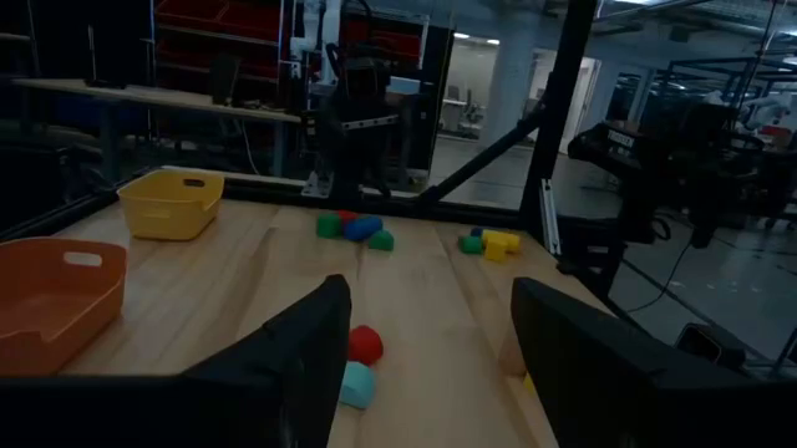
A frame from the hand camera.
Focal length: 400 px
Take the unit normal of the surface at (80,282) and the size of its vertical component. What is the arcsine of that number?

around 11 deg

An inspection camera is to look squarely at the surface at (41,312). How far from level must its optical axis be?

around 87 deg

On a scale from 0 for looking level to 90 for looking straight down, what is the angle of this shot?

around 20 deg

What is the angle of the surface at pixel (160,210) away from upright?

around 2 deg

